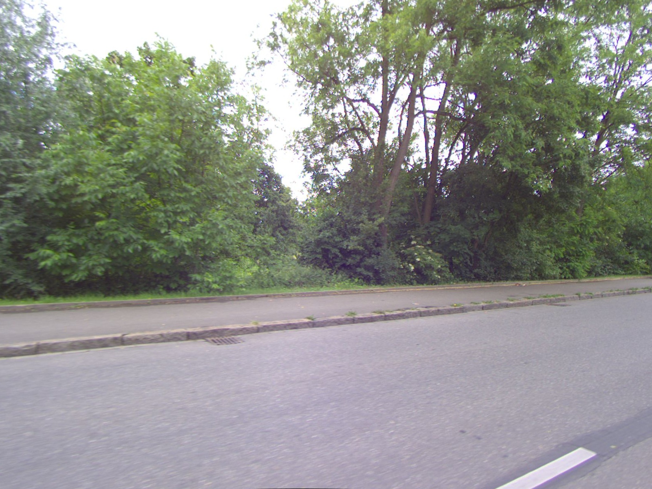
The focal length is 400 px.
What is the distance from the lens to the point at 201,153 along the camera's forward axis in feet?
33.1

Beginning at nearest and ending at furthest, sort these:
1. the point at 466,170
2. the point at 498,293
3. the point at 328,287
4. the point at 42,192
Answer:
the point at 42,192 → the point at 328,287 → the point at 498,293 → the point at 466,170

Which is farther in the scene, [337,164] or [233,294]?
[337,164]

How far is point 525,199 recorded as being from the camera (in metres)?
15.9

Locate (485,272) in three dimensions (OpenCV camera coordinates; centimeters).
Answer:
(656, 112, 1700)

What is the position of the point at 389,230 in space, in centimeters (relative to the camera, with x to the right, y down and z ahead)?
(259, -57, 1668)

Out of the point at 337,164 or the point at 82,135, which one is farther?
the point at 337,164

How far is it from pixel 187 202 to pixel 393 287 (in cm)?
633

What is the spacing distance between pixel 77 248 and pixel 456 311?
8.98 meters

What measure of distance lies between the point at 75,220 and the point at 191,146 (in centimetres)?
363

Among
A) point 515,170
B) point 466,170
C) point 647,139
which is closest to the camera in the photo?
point 515,170

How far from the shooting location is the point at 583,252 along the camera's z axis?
19.5 m

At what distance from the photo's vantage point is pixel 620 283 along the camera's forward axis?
654 inches

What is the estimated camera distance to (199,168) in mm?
12157

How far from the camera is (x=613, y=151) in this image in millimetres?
22108

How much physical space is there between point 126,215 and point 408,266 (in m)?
8.93

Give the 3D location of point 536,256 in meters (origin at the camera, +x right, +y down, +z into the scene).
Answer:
(9.07, 0.49, 17.84)

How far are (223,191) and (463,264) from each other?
11204mm

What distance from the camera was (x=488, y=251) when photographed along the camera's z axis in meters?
17.3

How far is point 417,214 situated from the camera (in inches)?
642

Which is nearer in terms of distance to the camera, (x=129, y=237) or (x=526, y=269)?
(x=129, y=237)

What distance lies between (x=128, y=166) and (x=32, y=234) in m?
2.57

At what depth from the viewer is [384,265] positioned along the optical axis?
13346 mm
